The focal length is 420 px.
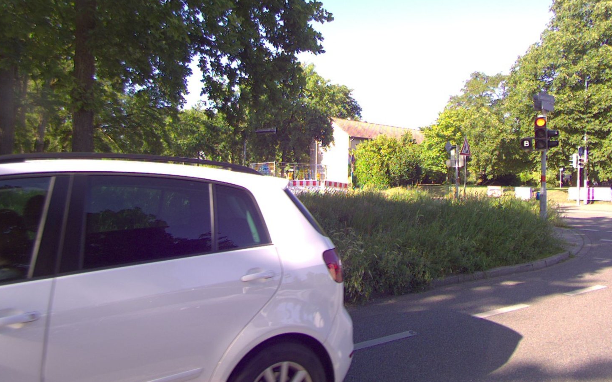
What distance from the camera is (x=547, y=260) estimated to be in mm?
7947

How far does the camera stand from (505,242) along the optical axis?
7.40 m

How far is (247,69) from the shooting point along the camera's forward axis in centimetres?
684

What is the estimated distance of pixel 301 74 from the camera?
615 centimetres

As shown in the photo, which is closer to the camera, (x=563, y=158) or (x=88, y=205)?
(x=88, y=205)

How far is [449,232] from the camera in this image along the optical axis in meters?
7.44

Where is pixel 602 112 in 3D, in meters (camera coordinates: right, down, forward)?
(19.98, -5.12, 28.02)

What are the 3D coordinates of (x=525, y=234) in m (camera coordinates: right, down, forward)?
(4.31, 0.82, 8.27)

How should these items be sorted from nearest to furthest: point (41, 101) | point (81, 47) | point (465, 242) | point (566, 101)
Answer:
point (81, 47) → point (465, 242) → point (41, 101) → point (566, 101)

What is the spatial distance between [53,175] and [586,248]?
34.7ft

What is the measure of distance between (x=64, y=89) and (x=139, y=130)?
28.3 meters

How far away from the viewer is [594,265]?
293 inches

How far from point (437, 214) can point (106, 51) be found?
6323mm

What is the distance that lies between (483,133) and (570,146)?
228 inches

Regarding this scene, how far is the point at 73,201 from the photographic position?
1921 millimetres

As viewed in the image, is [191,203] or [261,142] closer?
[191,203]

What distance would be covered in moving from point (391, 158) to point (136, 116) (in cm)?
2744

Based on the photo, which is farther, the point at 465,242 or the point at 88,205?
the point at 465,242

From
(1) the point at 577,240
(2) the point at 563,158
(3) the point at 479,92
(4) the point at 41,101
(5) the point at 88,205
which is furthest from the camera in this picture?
(3) the point at 479,92

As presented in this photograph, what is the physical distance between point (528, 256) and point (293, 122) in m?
24.6

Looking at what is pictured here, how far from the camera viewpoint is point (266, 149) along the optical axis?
32819 mm

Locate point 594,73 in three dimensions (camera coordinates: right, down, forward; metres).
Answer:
(20.75, -8.13, 29.82)

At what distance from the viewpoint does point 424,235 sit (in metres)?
6.68
